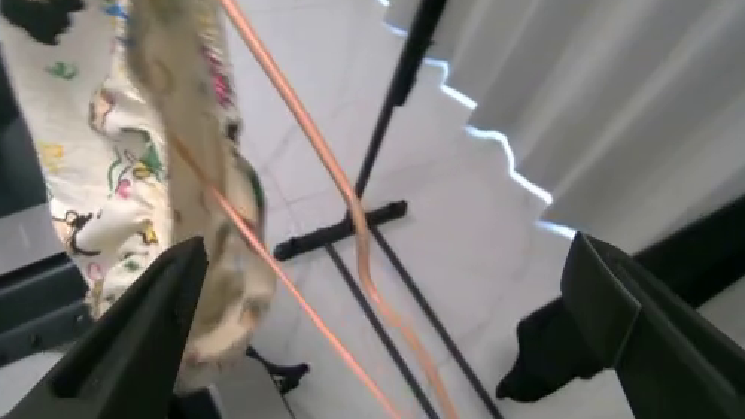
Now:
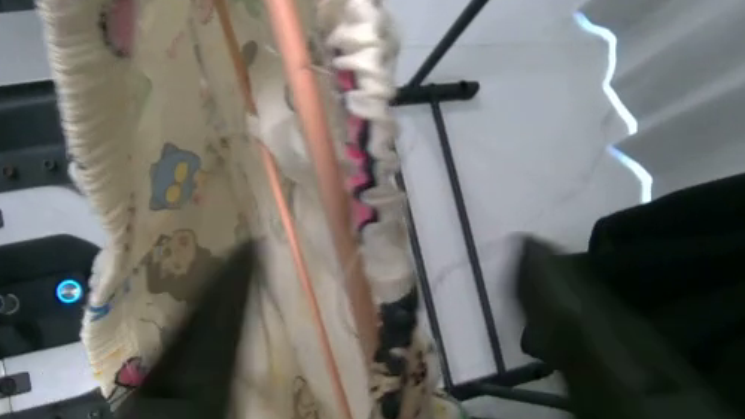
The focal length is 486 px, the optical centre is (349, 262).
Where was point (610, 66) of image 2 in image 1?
[509, 157]
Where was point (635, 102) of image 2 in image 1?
[541, 178]
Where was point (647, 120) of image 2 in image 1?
[557, 189]
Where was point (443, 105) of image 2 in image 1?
[381, 227]
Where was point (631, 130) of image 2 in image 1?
[547, 201]
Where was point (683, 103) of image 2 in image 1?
[580, 167]
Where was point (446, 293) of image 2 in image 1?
[441, 395]
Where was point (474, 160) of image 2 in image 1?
[424, 266]
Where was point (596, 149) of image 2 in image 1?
[526, 227]
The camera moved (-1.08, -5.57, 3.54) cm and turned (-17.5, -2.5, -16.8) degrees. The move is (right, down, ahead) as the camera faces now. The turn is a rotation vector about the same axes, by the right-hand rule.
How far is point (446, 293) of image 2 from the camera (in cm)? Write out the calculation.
Match in image 1: (441, 395)
Lens distortion: small
Corrected for the turn = (441, 395) rotated by (17.5, 2.5, 16.8) degrees = (439, 269)
Parallax in y = 269 - 293 = -24 px
Pixels from centre = 269 - 262 = 7 px
Depth = (focal length · move down - pixels from centre · move ahead) / parallax = (486 · (-5.57) - 7 · 3.54) / (-24) = (-2707.02 - 24.78) / (-24) = -2731.8 / (-24) = 113.8 cm
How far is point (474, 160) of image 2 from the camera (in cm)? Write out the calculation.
Match in image 1: (424, 266)
Lens distortion: small
Corrected for the turn = (424, 266) rotated by (17.5, 2.5, 16.8) degrees = (467, 141)
Parallax in y = 141 - 160 = -19 px
Pixels from centre = 141 - 262 = -121 px
Depth = (focal length · move down - pixels from centre · move ahead) / parallax = (486 · (-5.57) - (-121) · 3.54) / (-19) = (-2707.02 - (-428.34)) / (-19) = -2278.68 / (-19) = 119.9 cm
